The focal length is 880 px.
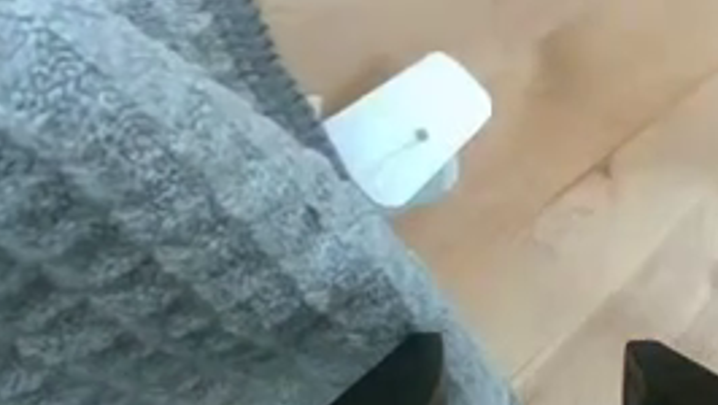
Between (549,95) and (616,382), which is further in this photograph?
(616,382)

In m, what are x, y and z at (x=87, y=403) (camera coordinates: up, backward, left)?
(-0.029, -0.128, 0.038)

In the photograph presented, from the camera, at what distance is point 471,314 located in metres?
0.227

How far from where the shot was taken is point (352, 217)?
0.394ft

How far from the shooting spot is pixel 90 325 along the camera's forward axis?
0.391 ft

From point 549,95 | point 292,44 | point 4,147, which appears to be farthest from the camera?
point 549,95

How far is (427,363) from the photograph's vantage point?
0.098m

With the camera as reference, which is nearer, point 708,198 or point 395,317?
point 395,317

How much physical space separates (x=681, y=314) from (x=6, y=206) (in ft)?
0.837

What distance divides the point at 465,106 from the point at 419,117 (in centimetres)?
1.6

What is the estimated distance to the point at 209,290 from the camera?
0.385 ft

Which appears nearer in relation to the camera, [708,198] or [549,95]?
[549,95]

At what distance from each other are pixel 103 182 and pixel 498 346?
0.151 metres

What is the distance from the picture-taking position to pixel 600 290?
0.873 ft

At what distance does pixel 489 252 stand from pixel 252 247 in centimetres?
12.1

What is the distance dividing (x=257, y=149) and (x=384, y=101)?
0.077 m

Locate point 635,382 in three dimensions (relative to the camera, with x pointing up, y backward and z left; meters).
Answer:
(-0.021, -0.097, -0.032)

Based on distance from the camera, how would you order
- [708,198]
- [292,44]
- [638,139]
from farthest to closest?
[708,198] > [638,139] > [292,44]

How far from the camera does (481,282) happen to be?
0.228 meters

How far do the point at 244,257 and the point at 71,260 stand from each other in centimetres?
2.1

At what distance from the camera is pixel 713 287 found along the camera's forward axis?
31.6 cm

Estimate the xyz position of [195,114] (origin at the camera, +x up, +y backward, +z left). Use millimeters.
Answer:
(11, -112, 20)

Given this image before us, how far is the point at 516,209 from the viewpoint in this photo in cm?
23.1
